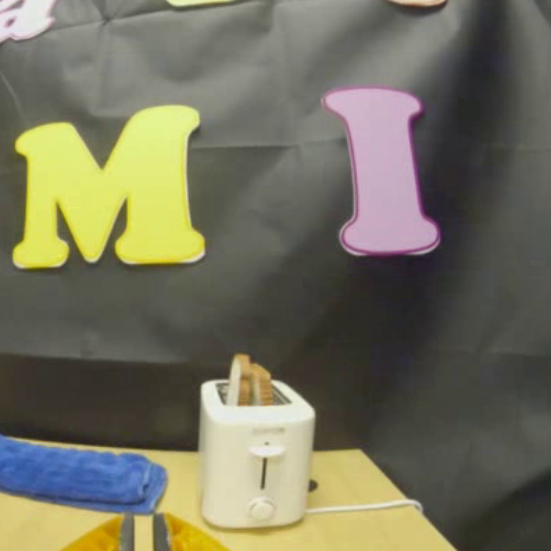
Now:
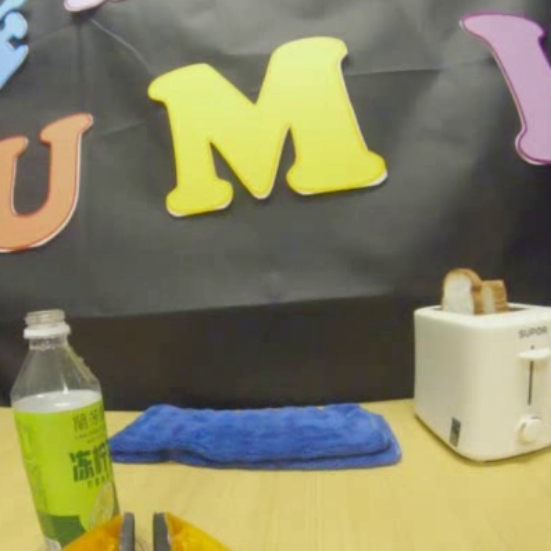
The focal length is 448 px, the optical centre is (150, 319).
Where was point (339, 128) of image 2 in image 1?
[170, 202]
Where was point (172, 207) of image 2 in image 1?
[17, 259]
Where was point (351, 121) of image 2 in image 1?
[183, 197]
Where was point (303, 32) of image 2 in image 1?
[166, 98]
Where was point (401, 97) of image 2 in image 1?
[242, 174]
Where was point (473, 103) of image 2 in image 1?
[309, 186]
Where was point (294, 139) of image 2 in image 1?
[129, 209]
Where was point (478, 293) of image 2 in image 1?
[246, 382]
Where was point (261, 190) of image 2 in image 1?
[92, 254]
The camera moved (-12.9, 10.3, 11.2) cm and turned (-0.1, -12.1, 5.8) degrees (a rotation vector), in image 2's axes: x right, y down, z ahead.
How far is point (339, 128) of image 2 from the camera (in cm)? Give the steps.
In image 1: (170, 202)
Lens distortion: too large to triangulate
Depth: about 59.5 cm
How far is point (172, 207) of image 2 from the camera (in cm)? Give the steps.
In image 1: (17, 259)
Lens distortion: too large to triangulate
Depth: about 74.9 cm
